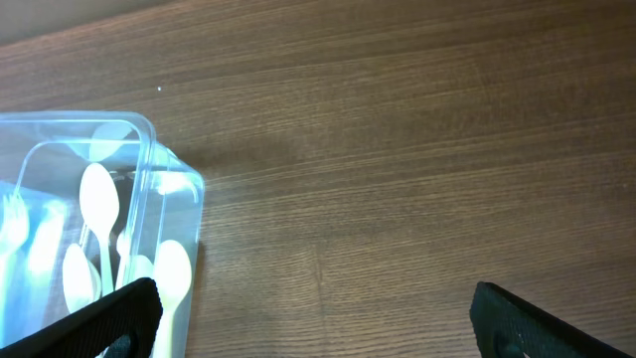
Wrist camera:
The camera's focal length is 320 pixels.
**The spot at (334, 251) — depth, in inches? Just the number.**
10.2

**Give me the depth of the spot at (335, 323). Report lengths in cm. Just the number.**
24.6

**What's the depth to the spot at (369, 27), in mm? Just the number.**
306

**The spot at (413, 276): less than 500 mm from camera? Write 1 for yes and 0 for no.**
1

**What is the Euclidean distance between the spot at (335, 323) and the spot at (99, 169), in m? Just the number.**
0.240

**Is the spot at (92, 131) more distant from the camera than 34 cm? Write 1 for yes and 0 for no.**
0

